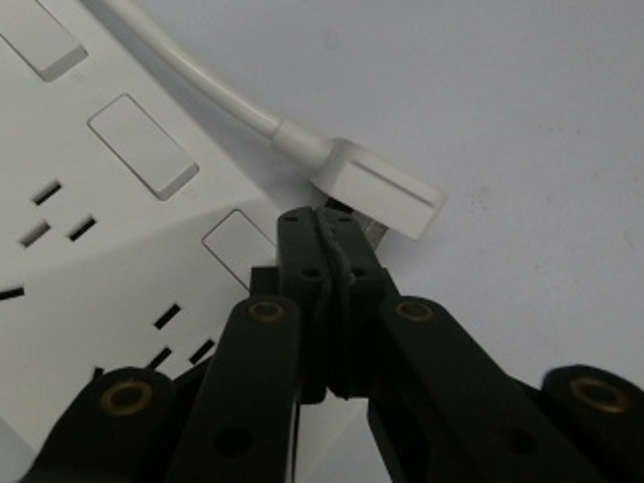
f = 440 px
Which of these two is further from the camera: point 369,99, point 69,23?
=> point 369,99
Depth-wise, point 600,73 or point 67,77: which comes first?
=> point 67,77
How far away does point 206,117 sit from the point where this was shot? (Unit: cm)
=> 14.9 cm
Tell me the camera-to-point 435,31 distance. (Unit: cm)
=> 18.4 cm
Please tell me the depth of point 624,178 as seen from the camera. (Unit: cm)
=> 19.8 cm
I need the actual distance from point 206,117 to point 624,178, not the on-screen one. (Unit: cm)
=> 17.7 cm
